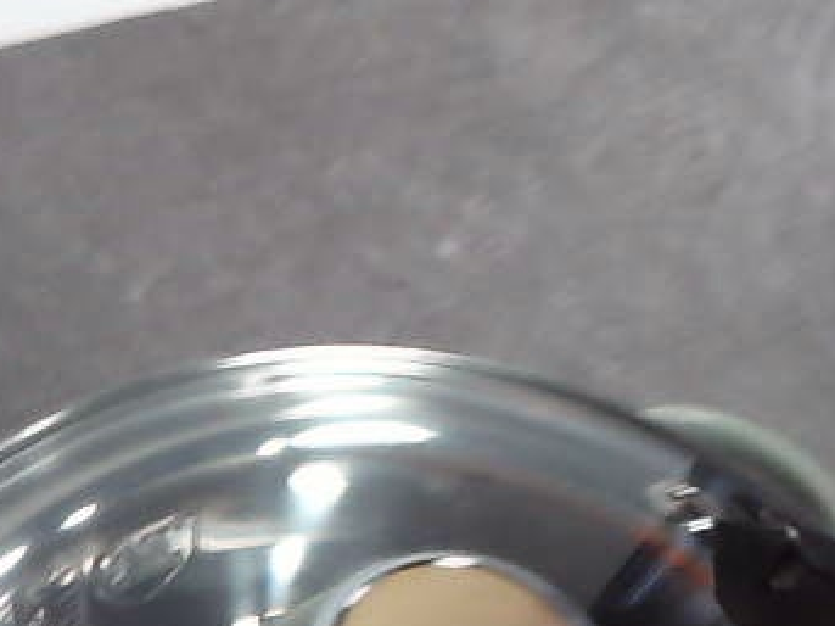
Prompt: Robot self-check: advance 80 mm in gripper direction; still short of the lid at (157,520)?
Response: Yes

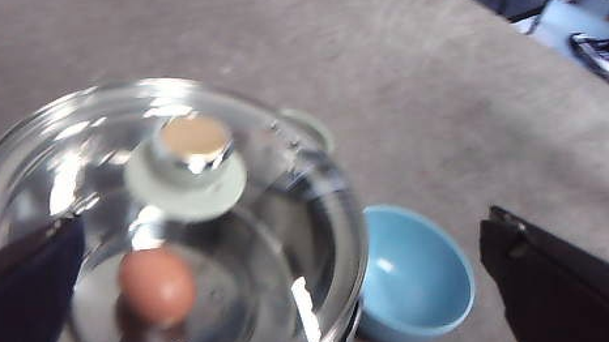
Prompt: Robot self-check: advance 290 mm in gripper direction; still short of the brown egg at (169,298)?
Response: No

